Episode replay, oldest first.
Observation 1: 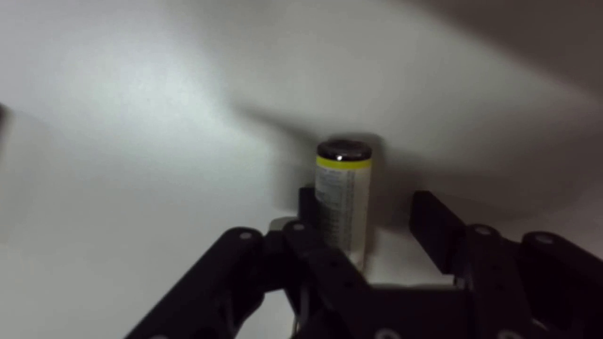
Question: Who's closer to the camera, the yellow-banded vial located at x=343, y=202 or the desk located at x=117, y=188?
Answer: yellow-banded vial

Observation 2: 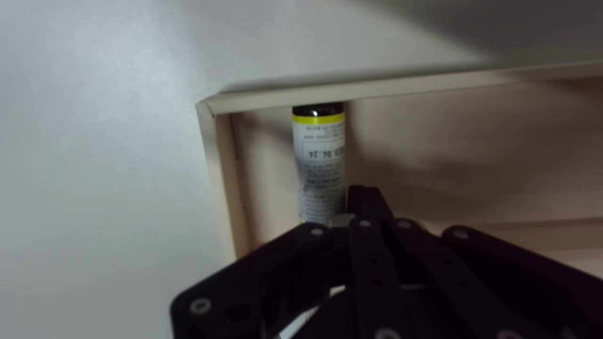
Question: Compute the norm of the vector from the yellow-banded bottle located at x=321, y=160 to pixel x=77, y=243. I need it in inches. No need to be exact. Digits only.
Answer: 6

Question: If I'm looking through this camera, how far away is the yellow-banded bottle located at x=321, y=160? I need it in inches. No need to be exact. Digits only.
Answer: 6

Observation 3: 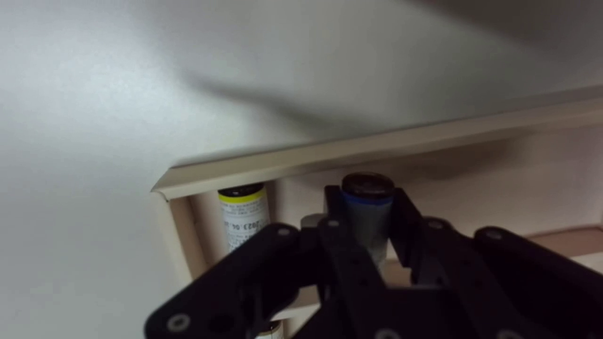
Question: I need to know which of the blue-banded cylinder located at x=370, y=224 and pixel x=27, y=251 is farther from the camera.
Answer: pixel x=27, y=251

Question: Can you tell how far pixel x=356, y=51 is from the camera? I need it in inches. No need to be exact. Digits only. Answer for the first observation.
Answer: 6

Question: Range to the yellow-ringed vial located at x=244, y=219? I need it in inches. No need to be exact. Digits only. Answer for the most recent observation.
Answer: 7

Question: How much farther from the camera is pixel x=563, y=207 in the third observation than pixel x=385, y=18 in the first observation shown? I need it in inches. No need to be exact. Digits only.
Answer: 3

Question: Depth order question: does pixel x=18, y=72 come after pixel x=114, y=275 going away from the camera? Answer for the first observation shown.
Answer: No

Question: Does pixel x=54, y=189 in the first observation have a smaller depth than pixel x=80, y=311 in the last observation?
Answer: Yes

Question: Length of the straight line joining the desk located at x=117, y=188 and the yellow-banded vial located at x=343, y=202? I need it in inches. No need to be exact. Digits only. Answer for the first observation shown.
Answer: 5

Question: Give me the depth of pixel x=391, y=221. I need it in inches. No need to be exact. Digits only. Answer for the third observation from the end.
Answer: 7

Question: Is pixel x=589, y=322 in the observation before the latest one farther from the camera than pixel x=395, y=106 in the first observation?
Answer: No

